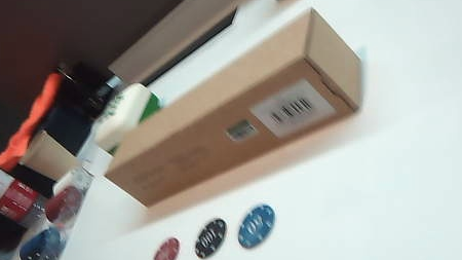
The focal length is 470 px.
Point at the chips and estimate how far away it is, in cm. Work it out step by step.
Location: (212, 237)
Edge pixels: (200, 258), (220, 219)
Size in the image = √((220 - 200)² + (258 - 219)²) = 44 px
Physical size ≈ 3.8 cm
Depth = focal length × physical size / size in the image = 470 × 3.8 / 44 = 40.6 cm
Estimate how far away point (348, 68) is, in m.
0.376
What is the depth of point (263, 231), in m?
0.362
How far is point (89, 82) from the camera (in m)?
1.041
